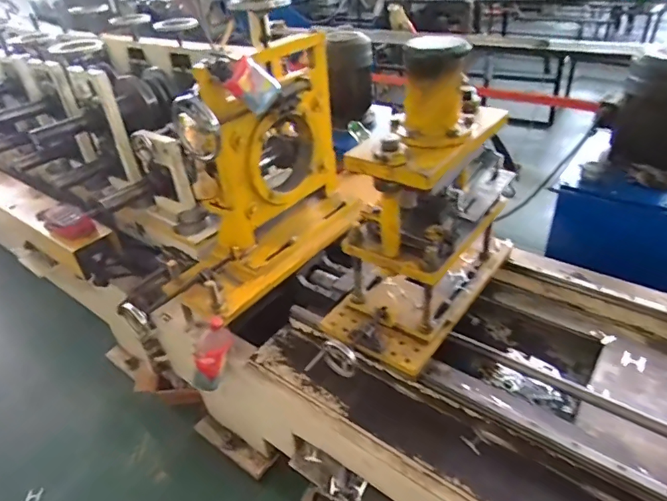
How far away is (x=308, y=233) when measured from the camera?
1.549 meters

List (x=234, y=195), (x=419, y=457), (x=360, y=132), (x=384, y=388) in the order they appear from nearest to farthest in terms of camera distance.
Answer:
1. (x=419, y=457)
2. (x=384, y=388)
3. (x=234, y=195)
4. (x=360, y=132)

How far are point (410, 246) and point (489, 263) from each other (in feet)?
1.367

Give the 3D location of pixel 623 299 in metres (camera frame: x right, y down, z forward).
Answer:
(0.799, 0.136, 1.276)

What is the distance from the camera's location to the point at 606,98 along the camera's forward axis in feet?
5.357

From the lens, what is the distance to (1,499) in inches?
61.34

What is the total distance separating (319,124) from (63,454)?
1.487 m

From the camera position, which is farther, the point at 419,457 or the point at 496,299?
the point at 496,299

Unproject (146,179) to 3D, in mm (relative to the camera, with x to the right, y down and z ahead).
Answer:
(-635, -243, 1575)

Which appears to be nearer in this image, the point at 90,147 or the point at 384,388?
the point at 384,388

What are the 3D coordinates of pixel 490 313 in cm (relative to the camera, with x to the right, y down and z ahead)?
(47.9, 19.1, 141.2)

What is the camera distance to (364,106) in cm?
241.4

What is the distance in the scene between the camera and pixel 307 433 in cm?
119.1

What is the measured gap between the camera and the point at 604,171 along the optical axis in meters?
1.612

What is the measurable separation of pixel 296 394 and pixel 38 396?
1335 millimetres

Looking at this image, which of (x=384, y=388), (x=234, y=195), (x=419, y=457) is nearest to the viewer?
(x=419, y=457)

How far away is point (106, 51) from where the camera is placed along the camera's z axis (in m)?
2.129

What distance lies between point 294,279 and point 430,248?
50.5cm

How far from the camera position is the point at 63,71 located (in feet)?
5.602

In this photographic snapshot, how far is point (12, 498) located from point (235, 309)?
1.117 meters

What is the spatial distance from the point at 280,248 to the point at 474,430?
2.500 ft

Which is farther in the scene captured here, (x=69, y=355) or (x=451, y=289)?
(x=69, y=355)

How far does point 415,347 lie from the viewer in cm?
111.7
